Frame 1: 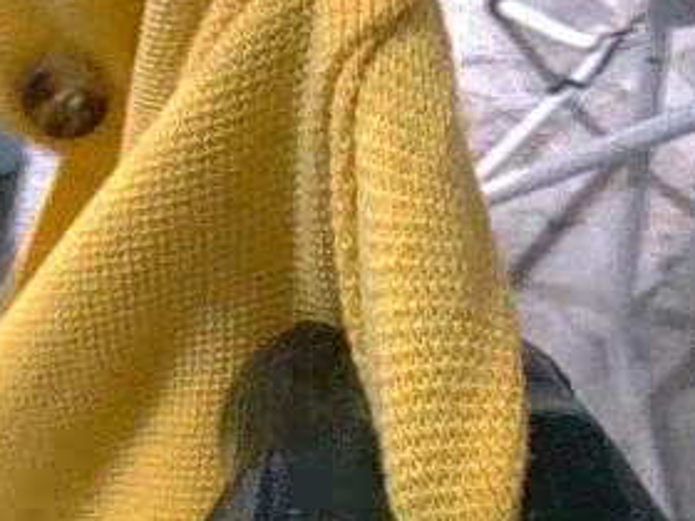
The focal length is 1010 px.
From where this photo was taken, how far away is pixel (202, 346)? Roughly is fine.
Its depth is about 95mm.
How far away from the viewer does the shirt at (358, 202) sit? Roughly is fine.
72mm.
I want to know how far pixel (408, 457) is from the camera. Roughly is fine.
About 62mm from the camera.
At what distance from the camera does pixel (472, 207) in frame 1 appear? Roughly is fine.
About 70mm.
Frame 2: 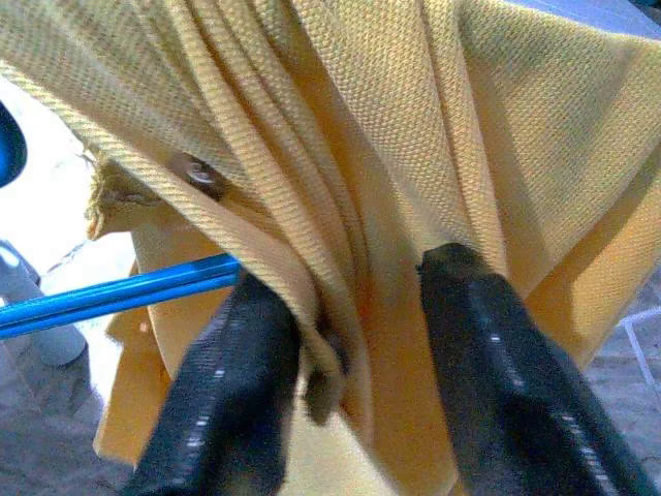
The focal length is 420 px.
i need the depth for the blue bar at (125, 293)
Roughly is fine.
The blue bar at (125, 293) sits about 92mm away.
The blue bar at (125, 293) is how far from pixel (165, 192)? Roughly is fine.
Just about 36mm.
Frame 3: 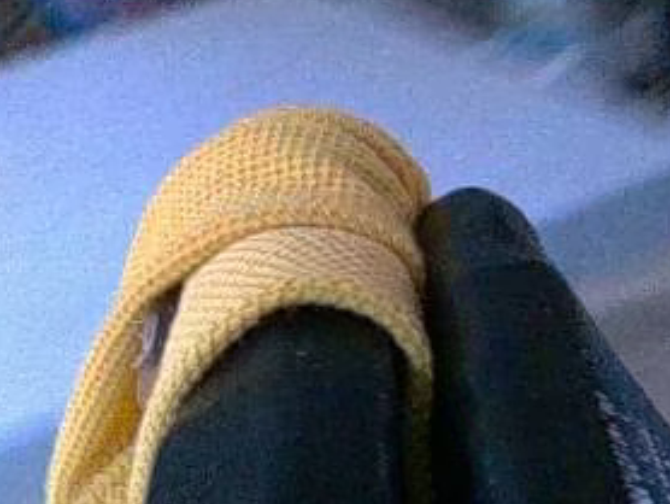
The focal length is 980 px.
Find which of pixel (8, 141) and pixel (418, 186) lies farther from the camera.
That's pixel (8, 141).
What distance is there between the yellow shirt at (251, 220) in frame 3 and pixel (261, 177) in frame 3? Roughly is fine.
About 7mm.
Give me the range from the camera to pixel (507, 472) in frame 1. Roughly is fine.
62mm.
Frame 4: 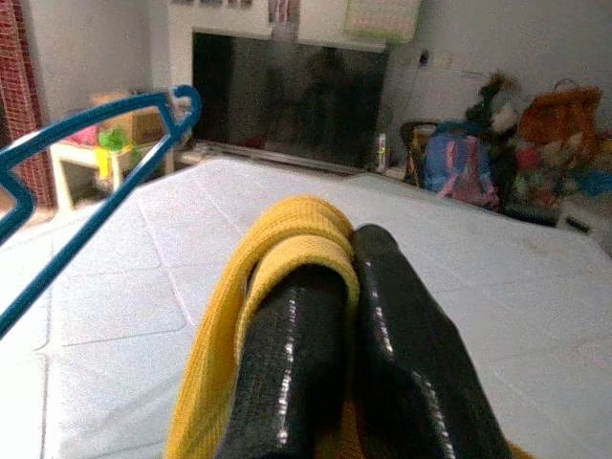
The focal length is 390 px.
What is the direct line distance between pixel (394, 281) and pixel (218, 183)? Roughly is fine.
Close to 681mm.
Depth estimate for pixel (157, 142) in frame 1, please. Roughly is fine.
85mm or so.
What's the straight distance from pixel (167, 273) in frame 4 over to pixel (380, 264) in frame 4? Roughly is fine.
Just about 387mm.
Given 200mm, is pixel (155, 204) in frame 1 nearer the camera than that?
Yes.
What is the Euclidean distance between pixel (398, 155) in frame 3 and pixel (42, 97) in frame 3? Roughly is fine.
It comes to 850mm.
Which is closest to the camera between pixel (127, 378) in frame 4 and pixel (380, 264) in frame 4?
The nearer one is pixel (380, 264) in frame 4.
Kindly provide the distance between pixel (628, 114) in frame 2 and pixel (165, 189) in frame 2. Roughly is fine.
Estimated: 98mm.
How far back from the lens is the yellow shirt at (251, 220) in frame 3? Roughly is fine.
Roughly 77mm.
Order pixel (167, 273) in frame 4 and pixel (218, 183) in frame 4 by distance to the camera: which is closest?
I'd say pixel (167, 273) in frame 4.
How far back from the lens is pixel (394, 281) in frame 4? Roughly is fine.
Maybe 67mm.
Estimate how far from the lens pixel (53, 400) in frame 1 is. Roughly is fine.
Maybe 99mm.
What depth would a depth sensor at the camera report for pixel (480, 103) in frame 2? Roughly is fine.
About 86mm.
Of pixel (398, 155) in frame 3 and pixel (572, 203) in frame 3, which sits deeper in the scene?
That's pixel (572, 203) in frame 3.
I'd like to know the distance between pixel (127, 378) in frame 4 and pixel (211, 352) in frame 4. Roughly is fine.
Around 257mm, point to point.
